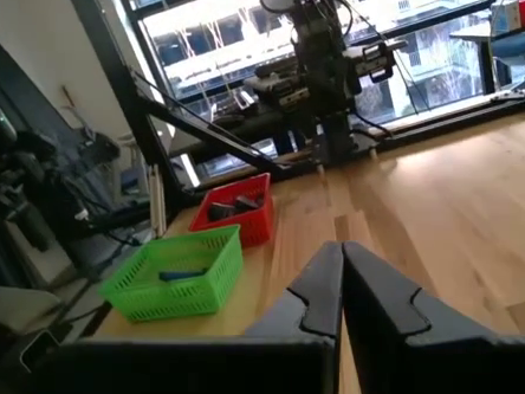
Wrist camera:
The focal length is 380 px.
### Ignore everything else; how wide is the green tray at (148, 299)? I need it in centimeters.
16.5 cm

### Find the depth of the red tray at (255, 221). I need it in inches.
20.9 in

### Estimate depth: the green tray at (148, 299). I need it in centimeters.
42.9 cm

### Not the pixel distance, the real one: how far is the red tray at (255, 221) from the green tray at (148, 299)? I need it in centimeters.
16.9 cm

